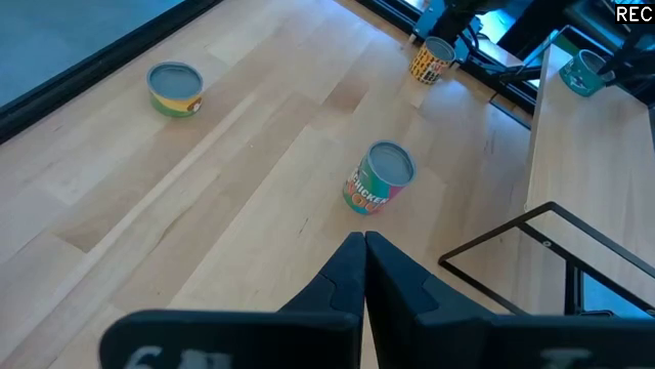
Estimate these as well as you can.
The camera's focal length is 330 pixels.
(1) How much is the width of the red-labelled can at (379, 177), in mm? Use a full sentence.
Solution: The real-world width of the red-labelled can at (379, 177) is close to 58mm.
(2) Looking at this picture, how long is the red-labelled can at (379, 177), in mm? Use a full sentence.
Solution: The overall length of the red-labelled can at (379, 177) works out to 101mm.
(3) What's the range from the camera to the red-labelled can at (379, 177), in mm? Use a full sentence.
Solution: The camera sees the red-labelled can at (379, 177) at a depth of 385mm.
